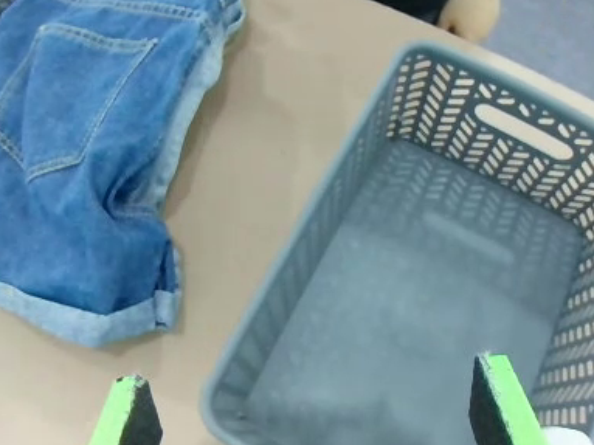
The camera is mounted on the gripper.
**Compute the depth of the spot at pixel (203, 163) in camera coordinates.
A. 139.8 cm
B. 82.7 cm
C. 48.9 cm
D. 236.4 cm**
C

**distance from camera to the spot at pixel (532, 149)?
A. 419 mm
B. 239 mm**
A

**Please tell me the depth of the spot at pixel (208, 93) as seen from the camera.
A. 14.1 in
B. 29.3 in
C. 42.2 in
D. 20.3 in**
D

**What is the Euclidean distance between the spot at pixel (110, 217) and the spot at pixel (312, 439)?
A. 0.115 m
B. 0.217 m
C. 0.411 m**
B

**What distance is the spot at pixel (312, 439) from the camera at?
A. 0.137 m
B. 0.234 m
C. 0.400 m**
C

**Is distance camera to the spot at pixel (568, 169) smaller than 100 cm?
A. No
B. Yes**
B

